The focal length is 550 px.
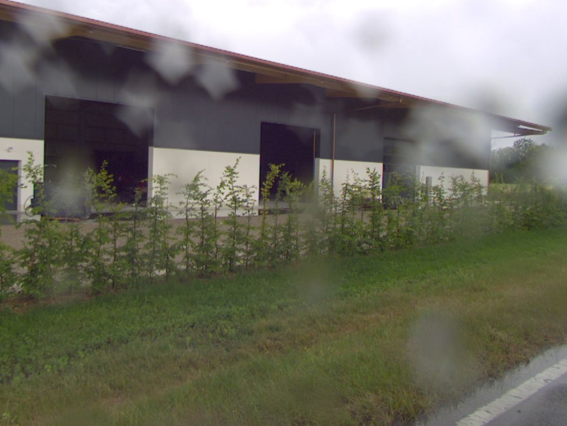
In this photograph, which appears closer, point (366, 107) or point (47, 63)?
point (47, 63)

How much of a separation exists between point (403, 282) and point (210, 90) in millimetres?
22017

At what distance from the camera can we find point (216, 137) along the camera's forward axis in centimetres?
3061

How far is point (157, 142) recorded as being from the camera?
27556 millimetres

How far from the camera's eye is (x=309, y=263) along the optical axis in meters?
10.7

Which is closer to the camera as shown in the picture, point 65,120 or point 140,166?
point 65,120

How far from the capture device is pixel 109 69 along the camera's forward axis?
25.1 metres

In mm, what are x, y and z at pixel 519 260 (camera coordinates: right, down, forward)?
(5106, 970, 13011)

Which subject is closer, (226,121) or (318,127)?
(226,121)

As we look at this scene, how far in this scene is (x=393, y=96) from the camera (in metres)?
39.8

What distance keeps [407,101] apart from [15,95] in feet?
94.6

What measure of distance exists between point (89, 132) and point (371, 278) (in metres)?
42.8

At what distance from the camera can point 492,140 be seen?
58897 mm

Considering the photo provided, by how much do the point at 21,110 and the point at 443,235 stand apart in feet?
57.0

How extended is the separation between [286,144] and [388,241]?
5555 cm

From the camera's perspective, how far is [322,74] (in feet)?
95.6

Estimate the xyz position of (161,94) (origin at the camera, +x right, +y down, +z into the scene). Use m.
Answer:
(-6.27, -5.91, 27.55)

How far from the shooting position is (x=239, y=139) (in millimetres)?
32013

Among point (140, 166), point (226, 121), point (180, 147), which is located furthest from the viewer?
point (140, 166)

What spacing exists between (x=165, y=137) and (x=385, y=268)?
18.9 m

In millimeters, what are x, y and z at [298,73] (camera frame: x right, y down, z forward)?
(749, -6856, 28007)

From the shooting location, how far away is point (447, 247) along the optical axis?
1415 cm

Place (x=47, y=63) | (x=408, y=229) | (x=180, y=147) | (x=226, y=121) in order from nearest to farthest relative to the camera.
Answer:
(x=408, y=229), (x=47, y=63), (x=180, y=147), (x=226, y=121)
